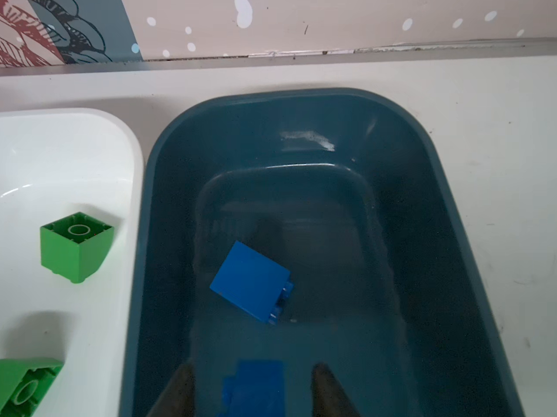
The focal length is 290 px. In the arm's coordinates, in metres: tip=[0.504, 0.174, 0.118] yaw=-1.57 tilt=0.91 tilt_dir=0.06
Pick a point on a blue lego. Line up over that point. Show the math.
Blue lego: at (253, 282)
Where the gripper would land: (262, 367)
Offset right in the image ~ -0.004 m
Offset up in the image ~ 0.043 m
Image right, in the arm's axes = (cos(yaw), sin(yaw)) = (cos(-1.57), sin(-1.57)) = (0.001, -1.000)
Image up, in the arm's axes = (-sin(yaw), cos(yaw)) = (1.000, 0.001)
Move = offset right * image right + offset up * image up = -0.004 * (0.001, -1.000) + 0.043 * (1.000, 0.001) = (0.043, 0.004) m
New position = tip + move = (0.504, 0.174) + (0.043, 0.004) = (0.547, 0.178) m
Length of the move = sqrt(0.043**2 + 0.004**2) = 0.043 m
Lined up to begin with (within 0.02 m)? 0.043 >= 0.02, so no
